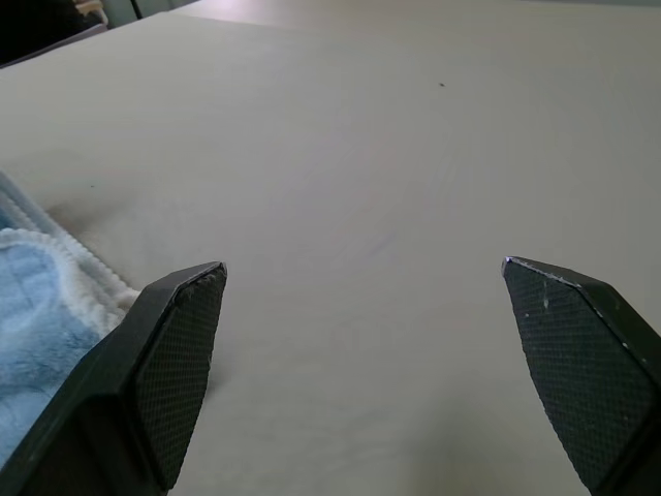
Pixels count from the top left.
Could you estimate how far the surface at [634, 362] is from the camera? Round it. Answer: ~6 cm.
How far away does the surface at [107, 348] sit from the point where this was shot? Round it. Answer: ~6 cm.
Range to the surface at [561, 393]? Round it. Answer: ~8 cm.
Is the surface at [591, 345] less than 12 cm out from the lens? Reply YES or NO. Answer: YES.
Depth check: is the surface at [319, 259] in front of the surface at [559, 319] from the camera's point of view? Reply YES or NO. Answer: NO.
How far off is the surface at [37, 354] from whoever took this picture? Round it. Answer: ~14 cm.
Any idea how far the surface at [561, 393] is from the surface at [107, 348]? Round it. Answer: ~8 cm.
